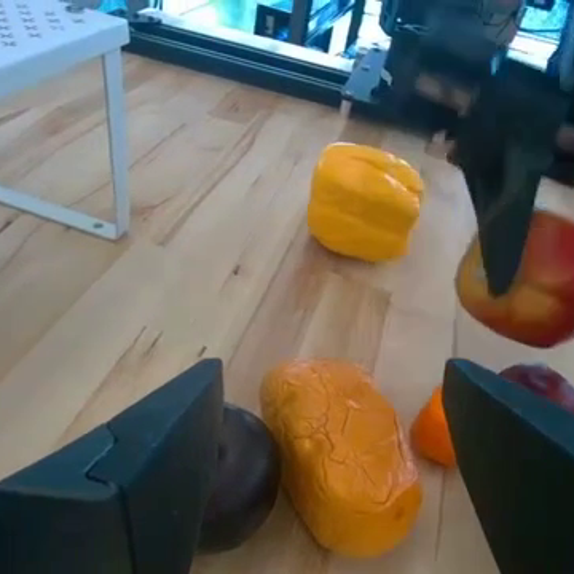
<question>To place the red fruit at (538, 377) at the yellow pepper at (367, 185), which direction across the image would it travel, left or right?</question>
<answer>left</answer>
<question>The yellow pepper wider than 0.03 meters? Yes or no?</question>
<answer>yes</answer>
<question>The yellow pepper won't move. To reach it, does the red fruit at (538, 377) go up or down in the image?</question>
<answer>up</answer>
